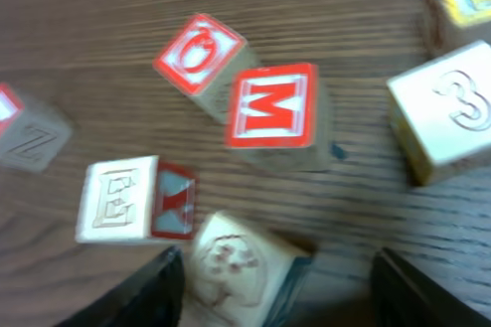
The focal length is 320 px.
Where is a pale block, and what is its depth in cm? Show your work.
Location: (138, 189)
Opposite edges: (135, 158), (135, 243)
Size in pixels = 243 − 158 = 85 px
Real size ≈ 3.0 cm
Depth = focal length × real size / size in pixels = 320 × 3.0 / 85 = 11.3 cm
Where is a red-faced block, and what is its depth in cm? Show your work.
Location: (207, 54)
Opposite edges: (186, 95), (237, 33)
Size in pixels = √((237 − 186)² + (95 − 33)²) = 80 px
Real size ≈ 3.1 cm
Depth = focal length × real size / size in pixels = 320 × 3.1 / 80 = 12.4 cm
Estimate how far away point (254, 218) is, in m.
0.130
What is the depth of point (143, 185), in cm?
11.4
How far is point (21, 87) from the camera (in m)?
0.207
